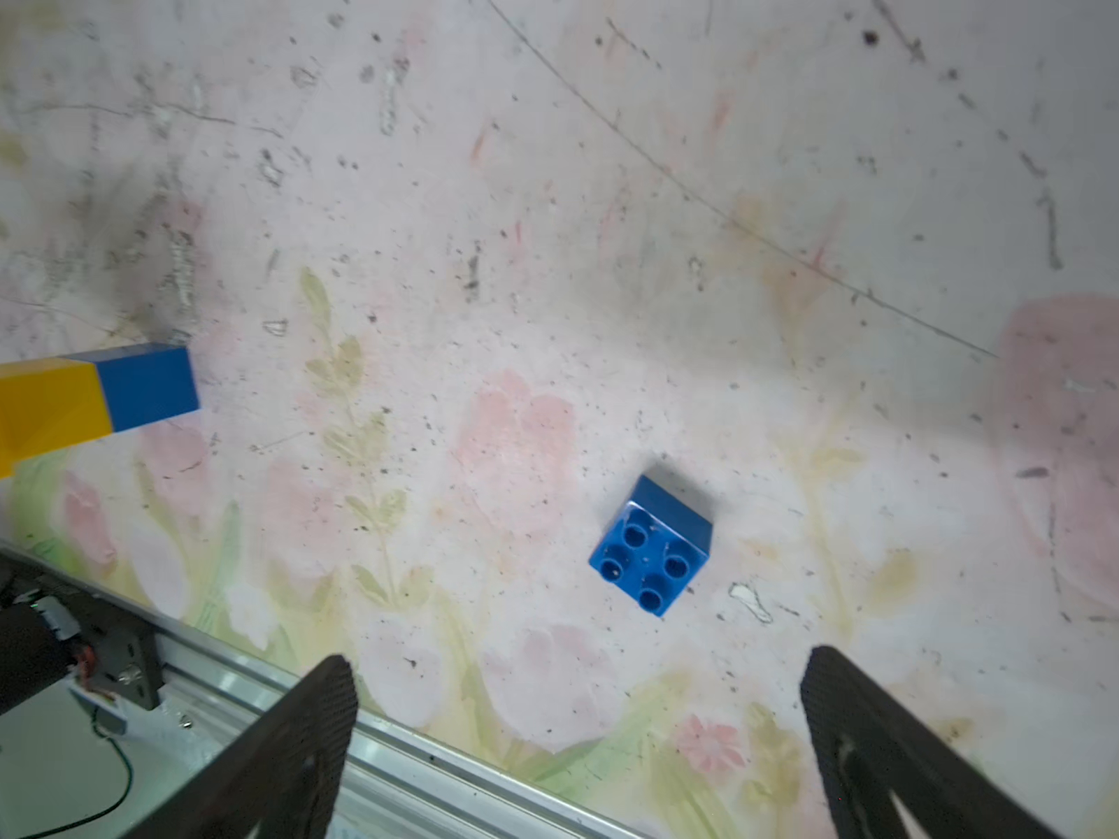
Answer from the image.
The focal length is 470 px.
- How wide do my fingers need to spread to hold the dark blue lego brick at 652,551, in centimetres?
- about 3.1 cm
